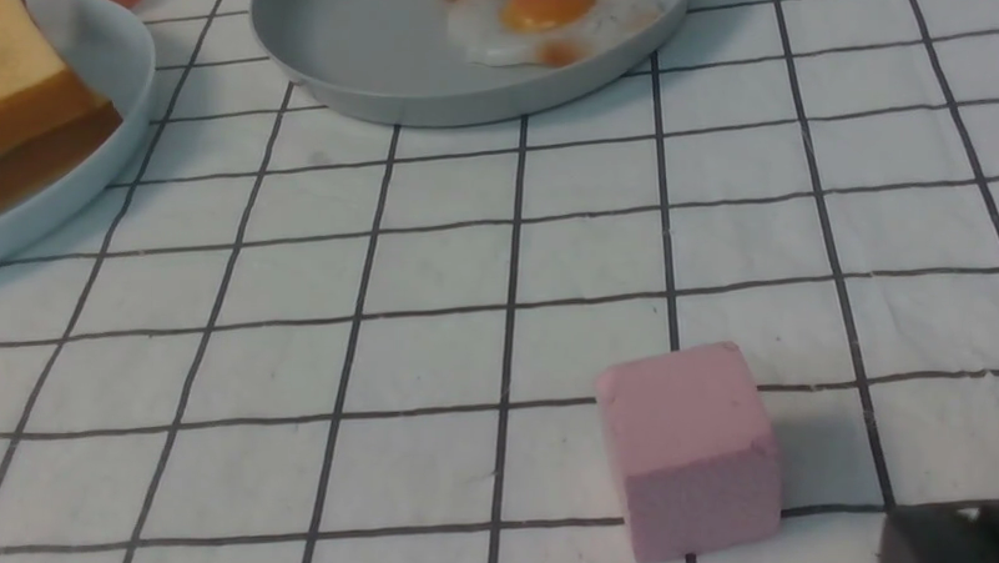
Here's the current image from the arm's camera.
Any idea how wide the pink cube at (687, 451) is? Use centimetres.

4

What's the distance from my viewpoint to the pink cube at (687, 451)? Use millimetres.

247

